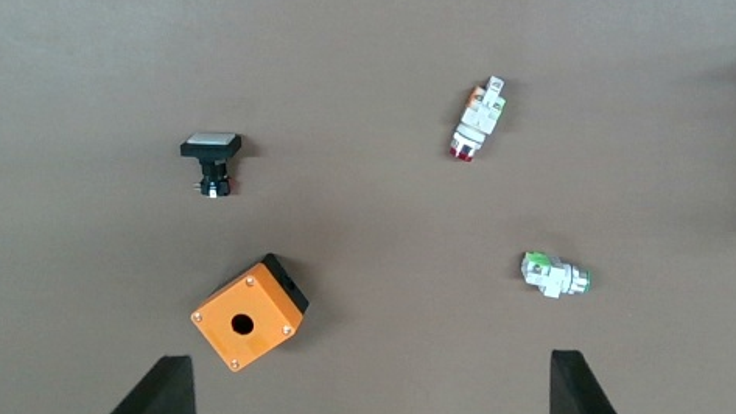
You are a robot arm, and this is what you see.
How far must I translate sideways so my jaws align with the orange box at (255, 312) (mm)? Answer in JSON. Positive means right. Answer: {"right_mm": -139}
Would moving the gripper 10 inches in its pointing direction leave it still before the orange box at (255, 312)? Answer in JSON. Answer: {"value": true}
